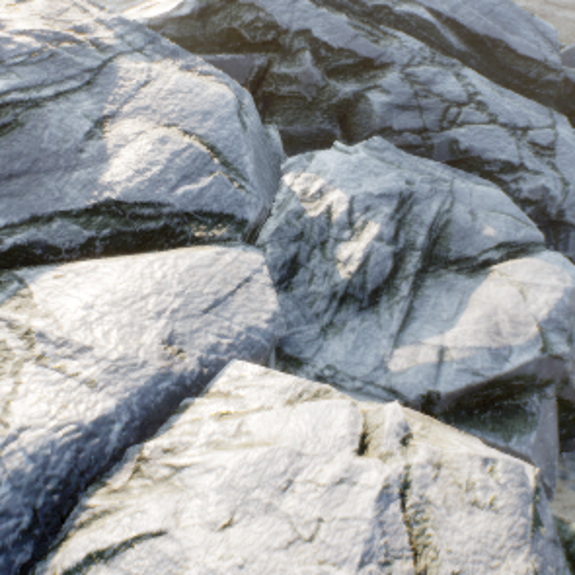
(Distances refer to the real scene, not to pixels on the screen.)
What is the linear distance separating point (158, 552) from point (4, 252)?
497 centimetres

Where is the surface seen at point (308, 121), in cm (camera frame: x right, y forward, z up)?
(58, 1663, 457)

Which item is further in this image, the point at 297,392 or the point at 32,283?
the point at 32,283

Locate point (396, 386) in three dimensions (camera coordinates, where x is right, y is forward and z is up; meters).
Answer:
(1.55, 9.57, -1.36)

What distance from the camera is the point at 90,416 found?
6.05 metres

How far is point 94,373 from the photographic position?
654cm

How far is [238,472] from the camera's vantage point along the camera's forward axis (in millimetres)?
5525

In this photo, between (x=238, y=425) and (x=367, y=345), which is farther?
(x=367, y=345)

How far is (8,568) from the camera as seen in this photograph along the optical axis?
17.0ft

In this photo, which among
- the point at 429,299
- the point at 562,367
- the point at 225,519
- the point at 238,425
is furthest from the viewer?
the point at 429,299

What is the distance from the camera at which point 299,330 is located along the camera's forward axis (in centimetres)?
1034

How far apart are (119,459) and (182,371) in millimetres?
1091

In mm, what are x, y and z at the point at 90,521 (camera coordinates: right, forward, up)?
(-1623, 5391, -1860)

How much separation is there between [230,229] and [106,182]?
2.06 m

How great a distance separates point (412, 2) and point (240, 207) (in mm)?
12707

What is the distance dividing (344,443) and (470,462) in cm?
101

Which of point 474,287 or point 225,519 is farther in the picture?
point 474,287

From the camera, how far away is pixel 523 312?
10453 mm

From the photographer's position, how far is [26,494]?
550 centimetres

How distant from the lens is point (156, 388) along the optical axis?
6468mm

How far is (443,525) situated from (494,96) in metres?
14.8

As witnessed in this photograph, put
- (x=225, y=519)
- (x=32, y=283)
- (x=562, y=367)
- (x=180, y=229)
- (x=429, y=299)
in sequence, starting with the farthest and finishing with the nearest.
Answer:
(x=429, y=299) > (x=562, y=367) > (x=180, y=229) > (x=32, y=283) > (x=225, y=519)

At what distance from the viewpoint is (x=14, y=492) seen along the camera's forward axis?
546cm
